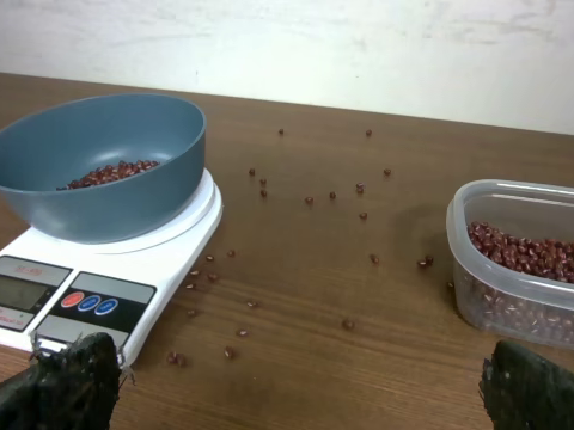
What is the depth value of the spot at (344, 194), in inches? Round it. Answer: 17 inches
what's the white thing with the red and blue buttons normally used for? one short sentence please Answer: it's normally used for weighing things, like ingredients in a kitchen.
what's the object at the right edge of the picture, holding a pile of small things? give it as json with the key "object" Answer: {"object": "clear plastic tub"}
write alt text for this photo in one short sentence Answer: small reddish-brown beans lie scattered on a wooden table between a blue bowl on a white scale and a clear plastic tub.
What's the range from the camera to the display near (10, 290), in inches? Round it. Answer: 12 inches
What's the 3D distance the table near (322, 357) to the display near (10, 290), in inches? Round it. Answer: 9 inches
